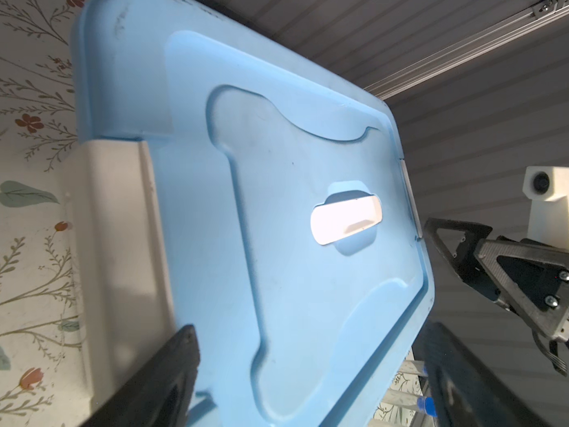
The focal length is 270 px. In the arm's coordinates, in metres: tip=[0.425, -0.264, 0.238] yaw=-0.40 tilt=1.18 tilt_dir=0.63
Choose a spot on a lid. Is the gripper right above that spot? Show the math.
Lid: at (268, 138)
Going straight down, the gripper lands at: (224, 338)
Offset right in the image ≈ 0.011 m
Offset up in the image ≈ 0.101 m
Image right, in the arm's axes = (cos(yaw), sin(yaw)) = (cos(-0.40), sin(-0.40)) = (0.921, -0.389)
Image up, in the arm's axes = (-sin(yaw), cos(yaw)) = (0.389, 0.921)
Move = offset right * image right + offset up * image up = 0.011 * (0.921, -0.389) + 0.101 * (0.389, 0.921) = (0.049, 0.089) m
Target = tip + move = (0.425, -0.264) + (0.049, 0.089) = (0.474, -0.175) m
Distance to move = sqrt(0.049^2 + 0.089^2) = 0.102 m
Lined up (within 0.02 m)? 0.102 >= 0.02, so no
